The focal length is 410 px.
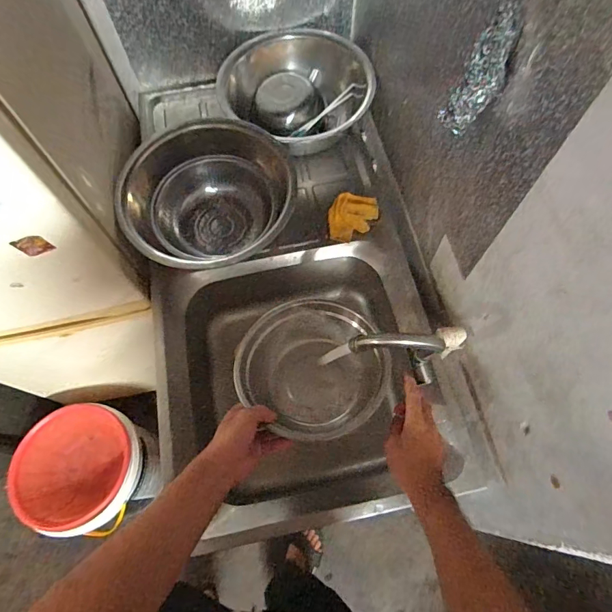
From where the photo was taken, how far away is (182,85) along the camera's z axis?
1.02 meters

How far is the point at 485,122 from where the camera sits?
1.680 ft

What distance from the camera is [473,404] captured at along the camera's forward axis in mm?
704

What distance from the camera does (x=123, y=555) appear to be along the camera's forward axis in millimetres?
385

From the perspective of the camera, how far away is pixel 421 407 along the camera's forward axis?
571 millimetres

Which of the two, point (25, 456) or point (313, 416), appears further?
point (25, 456)

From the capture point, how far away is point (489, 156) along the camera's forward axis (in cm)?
52.0

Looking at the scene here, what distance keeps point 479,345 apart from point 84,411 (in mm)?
1119

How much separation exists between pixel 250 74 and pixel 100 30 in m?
0.33

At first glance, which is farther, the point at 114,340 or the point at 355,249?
the point at 114,340

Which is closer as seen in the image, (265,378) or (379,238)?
(265,378)

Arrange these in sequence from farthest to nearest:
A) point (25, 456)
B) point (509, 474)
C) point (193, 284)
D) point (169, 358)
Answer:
point (25, 456), point (193, 284), point (169, 358), point (509, 474)

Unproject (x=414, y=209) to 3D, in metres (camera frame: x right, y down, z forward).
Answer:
(0.218, -0.193, 0.814)

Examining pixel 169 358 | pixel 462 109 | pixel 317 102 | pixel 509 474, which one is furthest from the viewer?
pixel 317 102

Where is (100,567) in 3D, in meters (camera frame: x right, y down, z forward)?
(-0.187, 0.239, 0.371)

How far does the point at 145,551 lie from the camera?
0.40 m

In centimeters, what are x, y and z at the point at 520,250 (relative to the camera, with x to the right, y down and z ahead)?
(25.8, -6.7, 49.0)

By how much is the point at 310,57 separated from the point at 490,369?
857 mm

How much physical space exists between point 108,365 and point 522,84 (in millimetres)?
1278

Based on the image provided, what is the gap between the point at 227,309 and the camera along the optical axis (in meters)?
0.93

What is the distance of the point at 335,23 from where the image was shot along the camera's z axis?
968mm

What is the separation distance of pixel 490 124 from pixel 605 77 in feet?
0.59

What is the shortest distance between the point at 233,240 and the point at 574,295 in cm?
63.7
